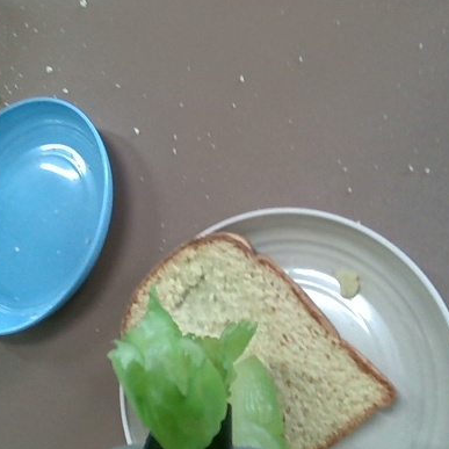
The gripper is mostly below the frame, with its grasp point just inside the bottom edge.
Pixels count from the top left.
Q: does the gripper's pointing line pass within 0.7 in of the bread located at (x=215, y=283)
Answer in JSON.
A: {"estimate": false}
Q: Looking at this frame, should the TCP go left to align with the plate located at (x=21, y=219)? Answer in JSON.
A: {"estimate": true}
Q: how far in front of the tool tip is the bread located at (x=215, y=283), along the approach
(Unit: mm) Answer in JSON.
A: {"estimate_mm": 105}
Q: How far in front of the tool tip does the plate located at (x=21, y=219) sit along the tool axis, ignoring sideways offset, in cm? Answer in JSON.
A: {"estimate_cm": 23.9}
